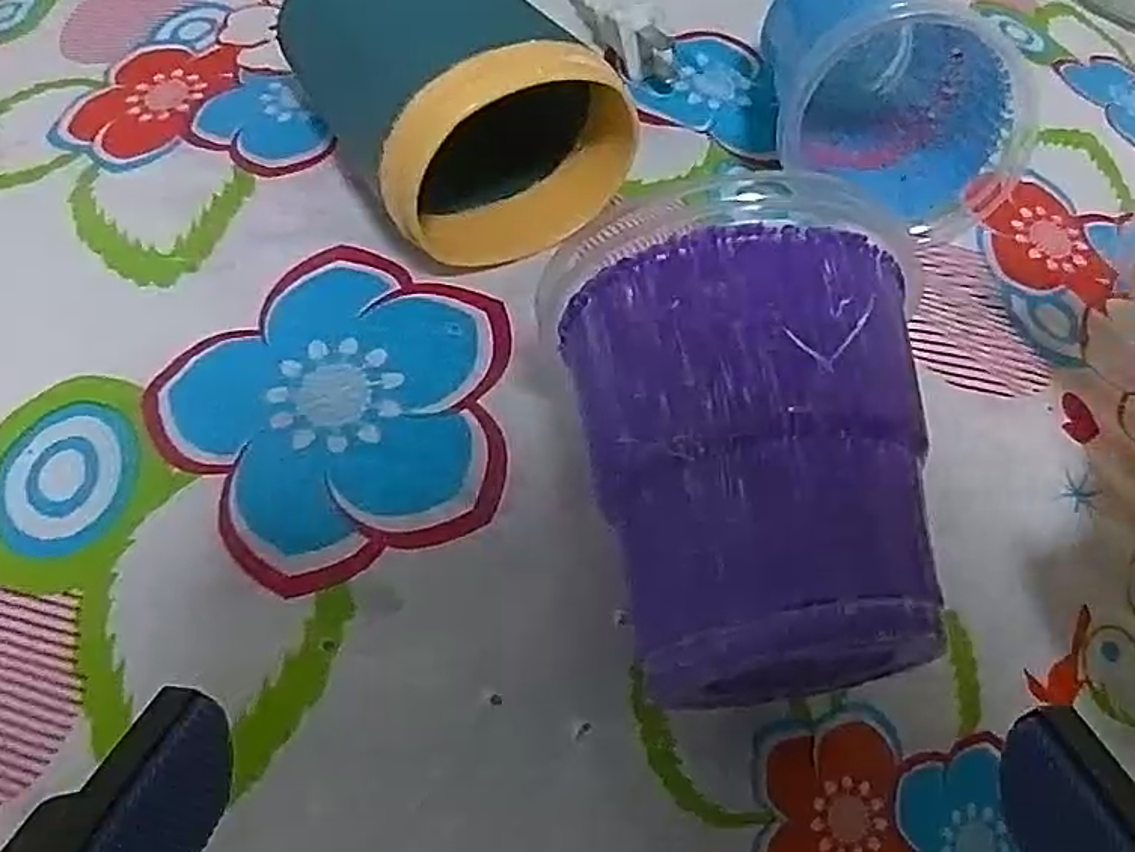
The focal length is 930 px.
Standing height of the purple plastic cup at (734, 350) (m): 0.07
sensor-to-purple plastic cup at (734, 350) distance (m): 0.15
